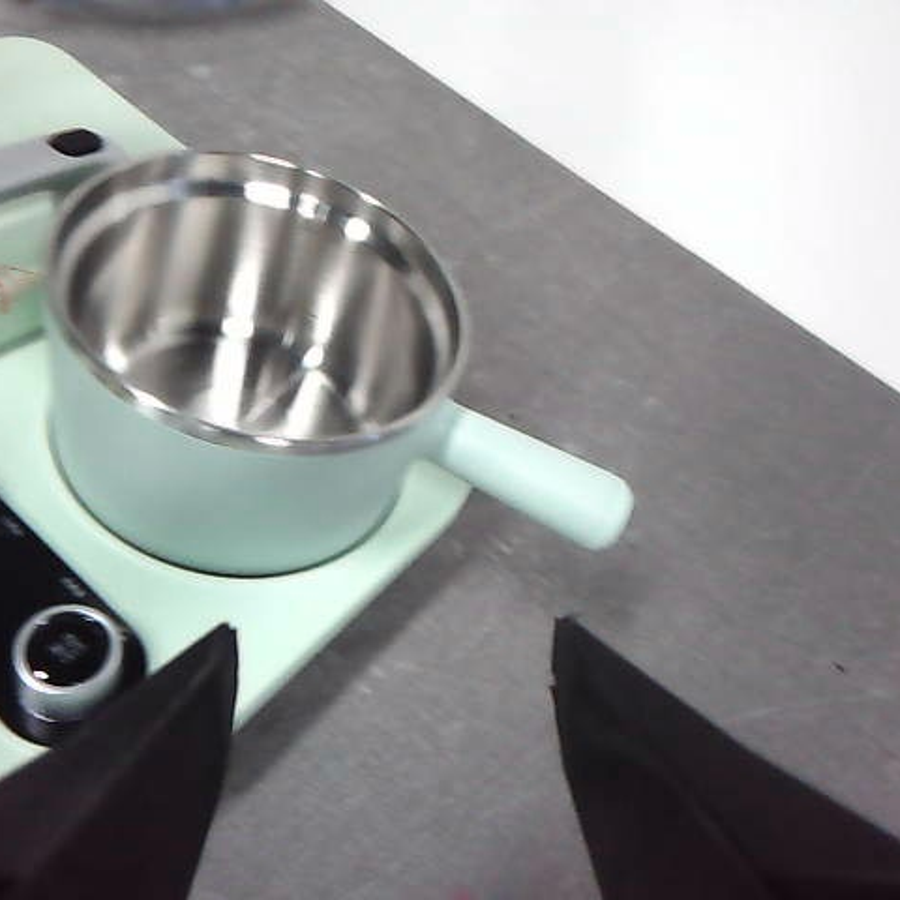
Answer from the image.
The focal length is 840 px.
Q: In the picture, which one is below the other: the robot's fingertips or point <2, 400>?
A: the robot's fingertips
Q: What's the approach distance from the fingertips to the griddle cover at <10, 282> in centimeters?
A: 24.8
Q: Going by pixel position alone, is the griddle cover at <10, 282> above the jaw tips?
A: yes
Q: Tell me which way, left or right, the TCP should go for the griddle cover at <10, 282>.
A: left
